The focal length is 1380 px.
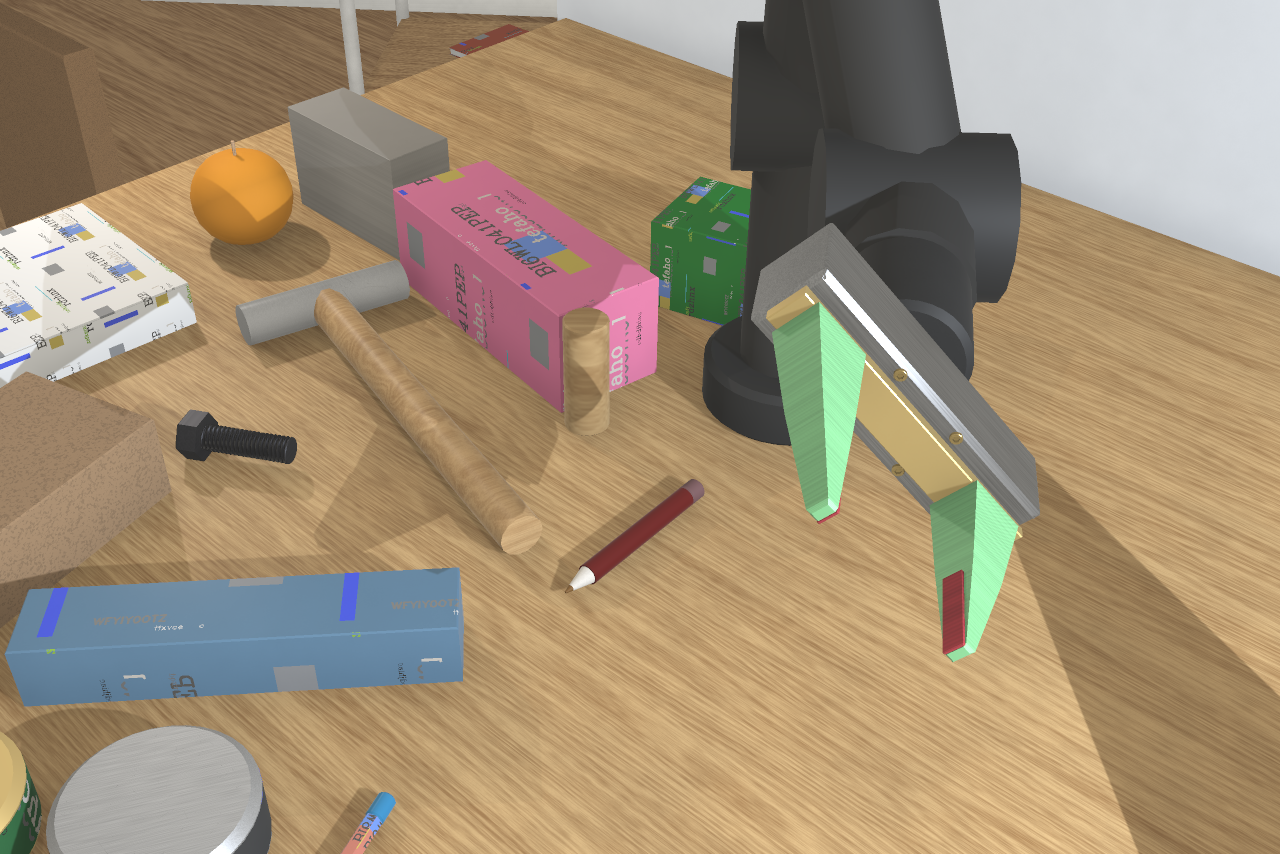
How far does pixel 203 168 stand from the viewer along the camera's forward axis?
0.954 m

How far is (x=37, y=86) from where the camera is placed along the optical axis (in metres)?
2.337

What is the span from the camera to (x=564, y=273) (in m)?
0.828

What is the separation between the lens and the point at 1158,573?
0.729m

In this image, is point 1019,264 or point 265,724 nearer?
point 265,724

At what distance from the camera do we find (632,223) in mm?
1022

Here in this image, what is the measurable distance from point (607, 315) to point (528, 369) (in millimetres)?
66

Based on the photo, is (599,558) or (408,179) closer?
(599,558)

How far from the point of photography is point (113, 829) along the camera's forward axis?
550 mm

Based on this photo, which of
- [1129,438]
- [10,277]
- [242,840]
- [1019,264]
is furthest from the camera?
[1019,264]

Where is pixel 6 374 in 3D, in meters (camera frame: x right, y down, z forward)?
(-0.380, -0.032, 0.827)

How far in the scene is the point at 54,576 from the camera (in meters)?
0.706

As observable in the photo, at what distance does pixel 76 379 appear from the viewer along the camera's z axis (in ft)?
2.801

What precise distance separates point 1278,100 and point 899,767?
56.8 centimetres

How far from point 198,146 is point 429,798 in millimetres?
2725

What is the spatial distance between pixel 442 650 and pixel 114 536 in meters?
0.215

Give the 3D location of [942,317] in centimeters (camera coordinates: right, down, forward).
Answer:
(11.5, -4.1, 52.2)

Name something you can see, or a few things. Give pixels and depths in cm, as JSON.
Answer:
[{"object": "box", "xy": [522, 275], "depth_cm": 82.5}, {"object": "block", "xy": [360, 161], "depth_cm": 95.3}]
